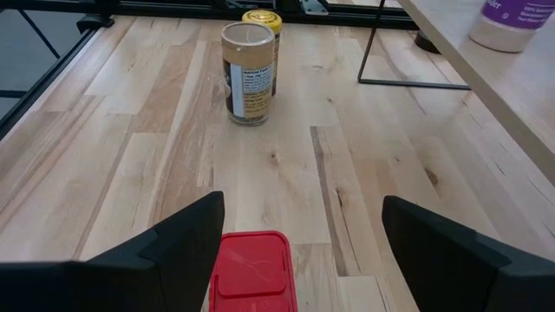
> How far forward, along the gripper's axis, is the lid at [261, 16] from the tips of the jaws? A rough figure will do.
Around 28 cm.
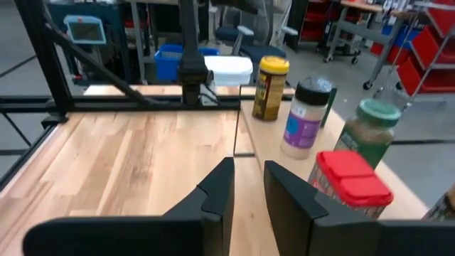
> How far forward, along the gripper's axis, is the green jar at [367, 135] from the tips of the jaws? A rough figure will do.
Around 15 cm.
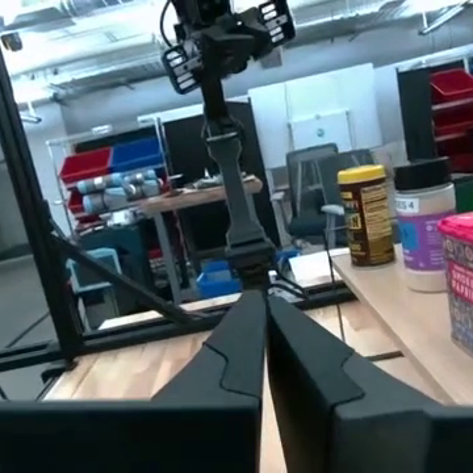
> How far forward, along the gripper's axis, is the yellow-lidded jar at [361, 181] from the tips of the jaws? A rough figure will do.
Around 34 cm.
